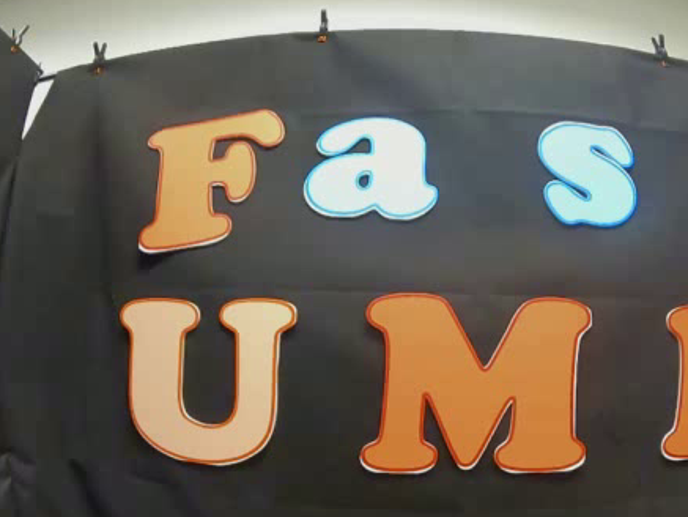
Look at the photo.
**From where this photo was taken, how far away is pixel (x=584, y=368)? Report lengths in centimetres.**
about 73.0 centimetres

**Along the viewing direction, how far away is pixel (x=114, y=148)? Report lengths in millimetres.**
about 976 millimetres

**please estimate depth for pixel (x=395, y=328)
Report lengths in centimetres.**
about 77.3 centimetres

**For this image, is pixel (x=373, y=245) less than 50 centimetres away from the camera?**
no

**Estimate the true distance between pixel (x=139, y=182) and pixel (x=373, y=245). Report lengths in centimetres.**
about 48.9 centimetres

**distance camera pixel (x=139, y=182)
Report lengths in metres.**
about 0.933 metres

